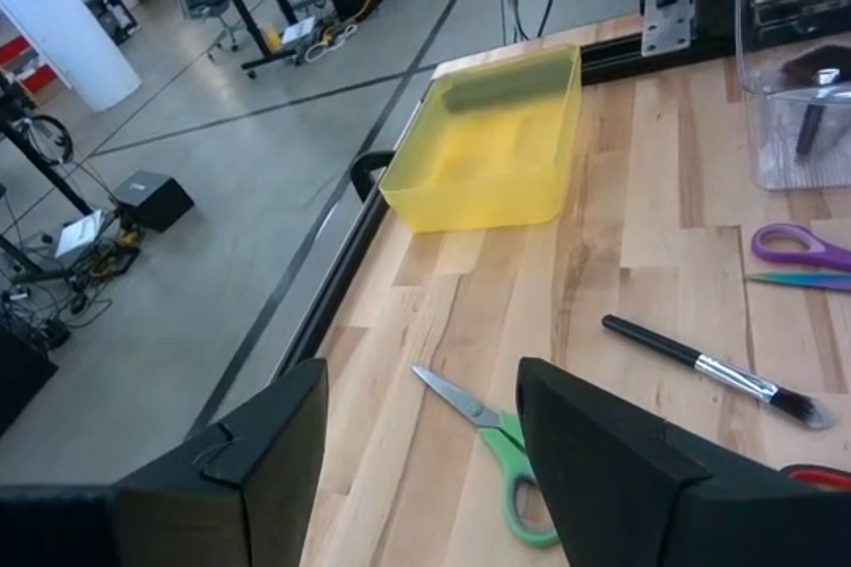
What forward distance along the approach axis separates the fingertips from the thin dark brush @ 795,403 (cm)?
around 16.3cm
What forward distance along the approach axis separates the fingertips from the silver ferrule @ 739,378 (cm)?
around 18.7cm
Should the TCP slide left or right to align with the thin dark brush @ 795,403?
right
Work out whether, in its camera frame, the gripper shifts up or down to point straight at the silver ferrule @ 739,378.
down
Tell me which way, left or right, the TCP should go for the silver ferrule @ 739,378.
right
